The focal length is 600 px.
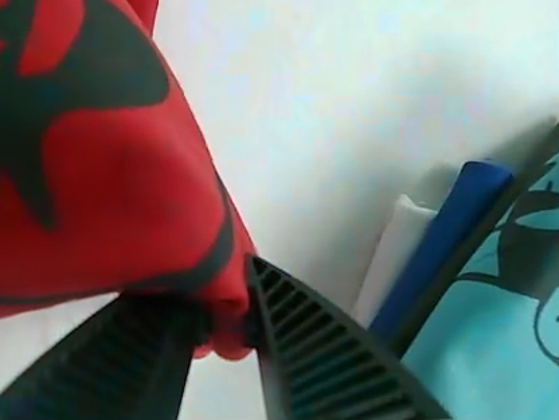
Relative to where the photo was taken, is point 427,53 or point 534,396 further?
point 427,53

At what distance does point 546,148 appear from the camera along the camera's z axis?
0.223 metres

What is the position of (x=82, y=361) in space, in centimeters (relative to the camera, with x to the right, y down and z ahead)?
(-3.1, 2.4, 9.7)

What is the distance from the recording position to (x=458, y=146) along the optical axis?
0.232 metres

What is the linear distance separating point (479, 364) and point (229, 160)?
0.107 metres

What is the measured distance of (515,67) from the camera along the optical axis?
0.231m

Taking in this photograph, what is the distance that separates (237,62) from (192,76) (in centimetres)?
1.7

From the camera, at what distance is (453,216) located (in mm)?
215

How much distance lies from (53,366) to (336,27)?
0.533 feet

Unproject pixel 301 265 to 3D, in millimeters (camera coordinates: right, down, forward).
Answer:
(8, 21, 230)

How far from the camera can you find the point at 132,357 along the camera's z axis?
0.100 metres

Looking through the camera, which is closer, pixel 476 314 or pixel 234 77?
pixel 476 314

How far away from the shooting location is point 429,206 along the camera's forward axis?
233 mm

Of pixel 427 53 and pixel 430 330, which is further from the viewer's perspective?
pixel 427 53

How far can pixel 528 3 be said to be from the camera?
0.749 feet

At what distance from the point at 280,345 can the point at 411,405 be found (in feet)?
0.083

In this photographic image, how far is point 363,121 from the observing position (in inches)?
8.85

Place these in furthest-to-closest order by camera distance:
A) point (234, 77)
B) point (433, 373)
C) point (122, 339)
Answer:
1. point (234, 77)
2. point (433, 373)
3. point (122, 339)

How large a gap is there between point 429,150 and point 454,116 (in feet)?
0.052

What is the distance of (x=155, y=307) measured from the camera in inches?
4.52

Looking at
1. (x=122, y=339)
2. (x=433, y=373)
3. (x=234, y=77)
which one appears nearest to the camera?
(x=122, y=339)

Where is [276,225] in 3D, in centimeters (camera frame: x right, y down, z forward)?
(-0.1, 0.6, 22.6)

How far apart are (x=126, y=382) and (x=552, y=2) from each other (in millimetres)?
213
